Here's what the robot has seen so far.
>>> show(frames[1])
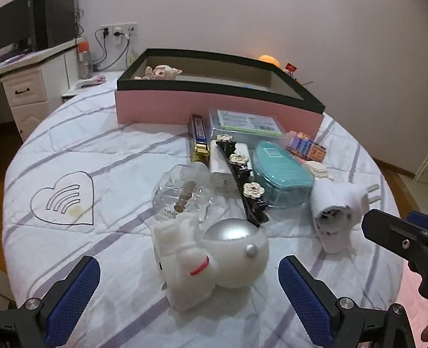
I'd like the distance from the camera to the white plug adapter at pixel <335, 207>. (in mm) 143mm
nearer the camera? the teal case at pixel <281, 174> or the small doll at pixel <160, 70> the teal case
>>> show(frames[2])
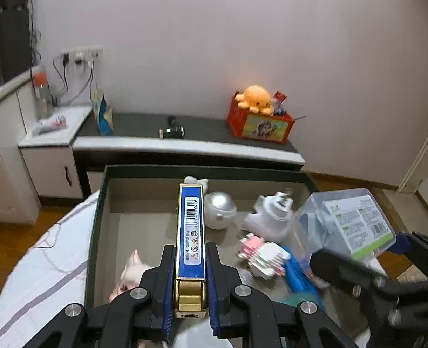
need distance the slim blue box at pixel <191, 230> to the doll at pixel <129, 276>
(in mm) 79mm
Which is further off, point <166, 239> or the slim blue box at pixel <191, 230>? point <166, 239>
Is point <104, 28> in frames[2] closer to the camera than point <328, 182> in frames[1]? no
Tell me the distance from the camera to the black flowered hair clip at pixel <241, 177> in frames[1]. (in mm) 171mm
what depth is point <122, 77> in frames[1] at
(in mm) 237mm
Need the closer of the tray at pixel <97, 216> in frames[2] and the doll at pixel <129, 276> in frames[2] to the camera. the doll
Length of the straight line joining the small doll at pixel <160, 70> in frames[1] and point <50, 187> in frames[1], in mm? 236mm
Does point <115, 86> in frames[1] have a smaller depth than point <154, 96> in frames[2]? yes
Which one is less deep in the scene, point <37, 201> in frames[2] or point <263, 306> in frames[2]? point <263, 306> in frames[2]
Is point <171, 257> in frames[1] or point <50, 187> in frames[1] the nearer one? point <171, 257> in frames[1]
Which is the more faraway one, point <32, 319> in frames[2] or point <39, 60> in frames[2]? point <39, 60> in frames[2]
